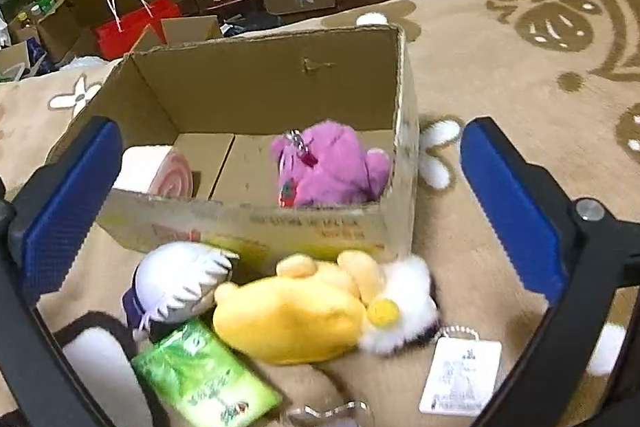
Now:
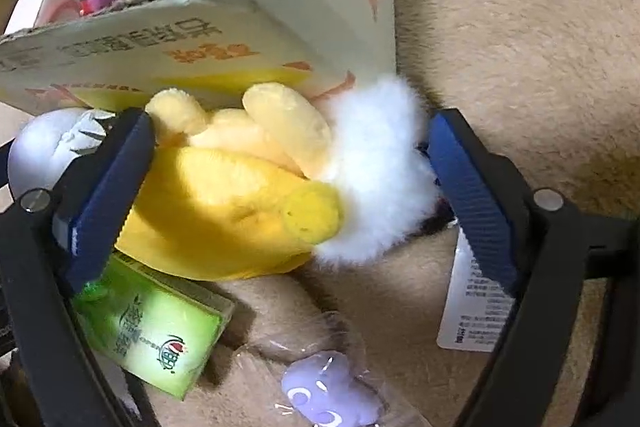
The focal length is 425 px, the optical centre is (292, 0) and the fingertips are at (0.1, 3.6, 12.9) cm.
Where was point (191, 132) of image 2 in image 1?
[309, 274]
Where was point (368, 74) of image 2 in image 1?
[404, 254]
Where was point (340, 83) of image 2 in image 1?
[392, 257]
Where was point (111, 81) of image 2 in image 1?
[254, 238]
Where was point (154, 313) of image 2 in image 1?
[237, 383]
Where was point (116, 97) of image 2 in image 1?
[244, 246]
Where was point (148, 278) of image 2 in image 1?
[236, 359]
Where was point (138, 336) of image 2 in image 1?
[215, 395]
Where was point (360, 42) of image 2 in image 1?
[404, 239]
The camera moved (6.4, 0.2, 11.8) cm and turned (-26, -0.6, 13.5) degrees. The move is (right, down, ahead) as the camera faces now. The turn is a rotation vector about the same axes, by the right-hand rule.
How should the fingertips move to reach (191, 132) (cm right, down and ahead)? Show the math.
In image 1: (309, 274)
Lens distortion: too large to triangulate
Depth by eye: about 11.3 cm
Right of the camera: about -2.8 cm
Down from the camera: about 3.7 cm
From the fingertips = (right, down, depth) - fingertips = (-2.8, 3.7, 11.3) - (0.1, 3.6, 12.9) = (-2.9, 0.1, -1.6) cm
Between the fingers? maybe
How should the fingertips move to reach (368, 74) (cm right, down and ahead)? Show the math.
In image 1: (404, 254)
Lens distortion: too large to triangulate
Depth by eye: about 12.8 cm
Right of the camera = (x - centre x) * depth / focal length = (368 - 292) * 12.8 / 425 = 2.3 cm
Down from the camera = (y - centre y) * depth / focal length = (74 - 0) * 12.8 / 425 = 2.2 cm
From the fingertips = (right, down, depth) - fingertips = (2.3, 2.2, 12.8) - (0.1, 3.6, 12.9) = (2.2, -1.4, -0.1) cm
Between the fingers? maybe
